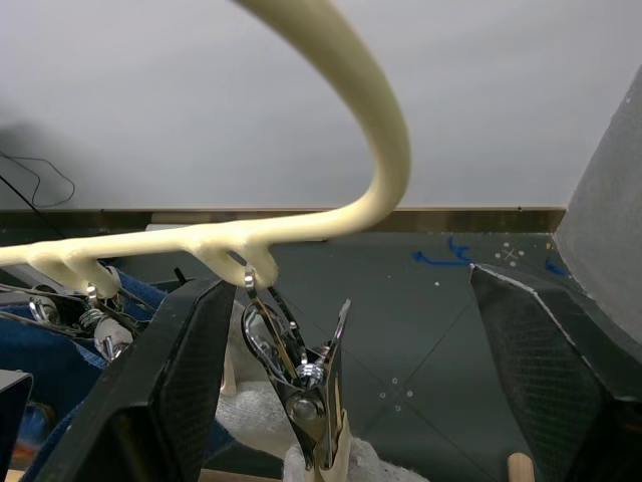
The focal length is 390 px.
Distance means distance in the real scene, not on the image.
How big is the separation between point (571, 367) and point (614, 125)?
0.946 m

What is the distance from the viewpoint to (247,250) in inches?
3.58

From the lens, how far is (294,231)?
0.086 metres

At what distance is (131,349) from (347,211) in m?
0.049

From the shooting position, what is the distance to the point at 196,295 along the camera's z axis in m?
0.081

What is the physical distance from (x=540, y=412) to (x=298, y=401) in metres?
0.071

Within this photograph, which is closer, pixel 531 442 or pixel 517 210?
pixel 531 442

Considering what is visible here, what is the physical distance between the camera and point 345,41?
6.1 cm

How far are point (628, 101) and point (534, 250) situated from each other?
44.0 centimetres

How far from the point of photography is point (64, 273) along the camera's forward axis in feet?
0.366

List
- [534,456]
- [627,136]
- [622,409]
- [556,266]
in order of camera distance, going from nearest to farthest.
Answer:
[622,409], [534,456], [627,136], [556,266]

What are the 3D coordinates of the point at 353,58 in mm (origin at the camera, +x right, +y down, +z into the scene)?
(5, -29, 62)

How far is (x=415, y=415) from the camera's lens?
0.862 meters

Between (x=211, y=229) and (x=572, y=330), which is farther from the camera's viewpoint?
(x=211, y=229)

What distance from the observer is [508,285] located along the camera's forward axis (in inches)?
3.44

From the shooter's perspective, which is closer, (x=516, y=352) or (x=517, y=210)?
(x=516, y=352)

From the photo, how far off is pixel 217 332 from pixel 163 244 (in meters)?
0.028

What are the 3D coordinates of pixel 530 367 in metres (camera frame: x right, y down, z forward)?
(0.041, 0.025, 0.077)

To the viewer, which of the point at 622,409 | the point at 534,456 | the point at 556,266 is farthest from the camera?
the point at 556,266

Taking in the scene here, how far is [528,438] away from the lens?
0.080 m

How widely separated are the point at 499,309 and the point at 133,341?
7.9 centimetres

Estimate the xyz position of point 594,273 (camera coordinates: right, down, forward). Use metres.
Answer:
(0.634, 0.078, 0.906)

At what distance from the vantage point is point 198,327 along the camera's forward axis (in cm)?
7.5
